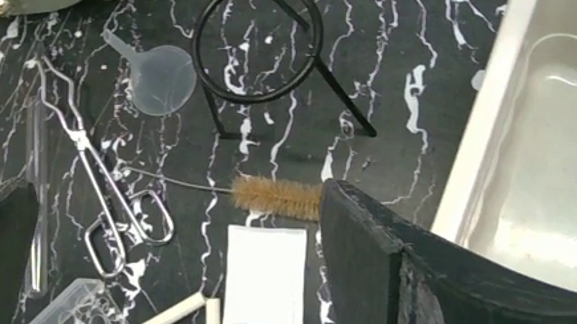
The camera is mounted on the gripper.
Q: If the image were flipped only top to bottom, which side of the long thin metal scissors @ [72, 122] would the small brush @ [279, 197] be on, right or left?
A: Right
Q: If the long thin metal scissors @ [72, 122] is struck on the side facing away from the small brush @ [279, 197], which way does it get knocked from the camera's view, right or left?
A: Right
